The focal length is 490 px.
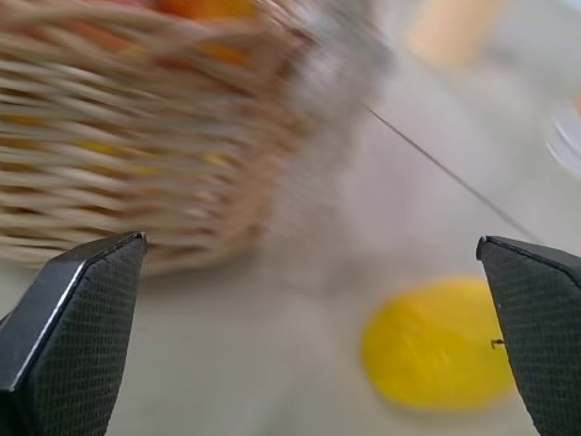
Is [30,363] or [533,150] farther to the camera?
[533,150]

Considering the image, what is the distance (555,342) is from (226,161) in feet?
0.329

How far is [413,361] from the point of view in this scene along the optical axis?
0.565 ft

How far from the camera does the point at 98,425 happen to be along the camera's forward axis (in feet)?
0.237

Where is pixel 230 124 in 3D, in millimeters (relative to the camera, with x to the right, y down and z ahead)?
(-17, -27, 138)

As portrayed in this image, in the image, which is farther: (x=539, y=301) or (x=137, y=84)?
(x=137, y=84)

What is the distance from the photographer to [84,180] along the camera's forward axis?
0.136 metres

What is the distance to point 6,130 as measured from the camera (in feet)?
0.404

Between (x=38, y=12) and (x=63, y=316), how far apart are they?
73 millimetres

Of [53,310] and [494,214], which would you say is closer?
[53,310]

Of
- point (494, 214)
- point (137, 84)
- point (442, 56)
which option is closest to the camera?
point (137, 84)

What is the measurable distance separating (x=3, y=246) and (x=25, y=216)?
18mm

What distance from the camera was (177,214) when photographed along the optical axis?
156 mm

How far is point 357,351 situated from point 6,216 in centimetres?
13.0

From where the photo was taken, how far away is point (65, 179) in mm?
135

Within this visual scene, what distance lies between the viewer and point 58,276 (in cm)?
7.1

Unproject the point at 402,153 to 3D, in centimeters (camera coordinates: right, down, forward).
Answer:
(6.7, -3.9, 29.8)

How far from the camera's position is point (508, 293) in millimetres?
94

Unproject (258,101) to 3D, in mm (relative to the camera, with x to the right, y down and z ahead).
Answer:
(-9, -33, 137)

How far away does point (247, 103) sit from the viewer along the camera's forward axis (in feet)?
0.446

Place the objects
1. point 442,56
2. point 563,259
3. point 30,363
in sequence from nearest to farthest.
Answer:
1. point 30,363
2. point 563,259
3. point 442,56

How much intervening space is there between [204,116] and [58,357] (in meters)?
0.085

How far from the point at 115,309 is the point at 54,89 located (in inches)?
2.52
